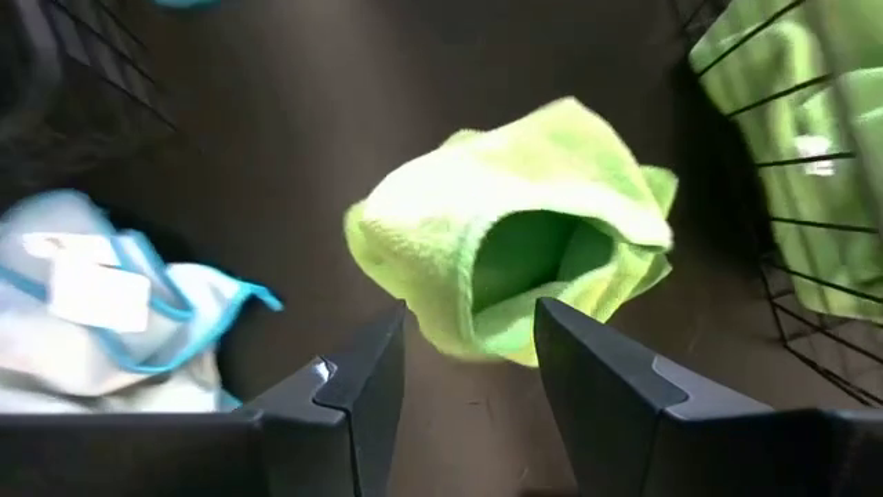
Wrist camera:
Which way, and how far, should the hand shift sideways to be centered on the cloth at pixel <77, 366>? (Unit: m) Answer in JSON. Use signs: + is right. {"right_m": -0.208}
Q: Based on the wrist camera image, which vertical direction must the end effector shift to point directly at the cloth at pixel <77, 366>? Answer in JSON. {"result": "down"}
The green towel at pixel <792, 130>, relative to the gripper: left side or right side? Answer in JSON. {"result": "right"}
